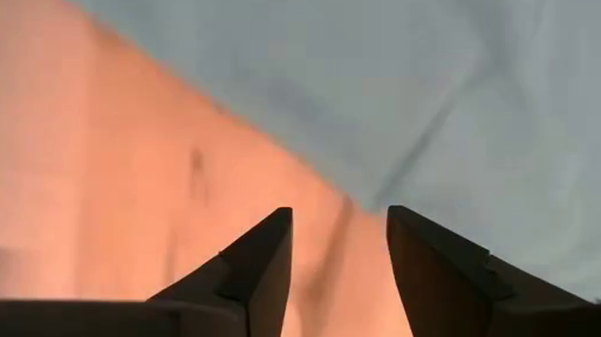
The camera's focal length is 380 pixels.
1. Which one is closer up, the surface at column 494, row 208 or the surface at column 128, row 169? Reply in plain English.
The closer one is the surface at column 128, row 169.
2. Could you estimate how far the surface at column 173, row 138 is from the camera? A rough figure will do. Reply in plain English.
Looks like 0.18 m.
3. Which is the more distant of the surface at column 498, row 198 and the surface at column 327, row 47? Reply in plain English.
That's the surface at column 498, row 198.
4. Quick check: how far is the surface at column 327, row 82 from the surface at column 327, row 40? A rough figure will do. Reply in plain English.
Best guess: 0.02 m.
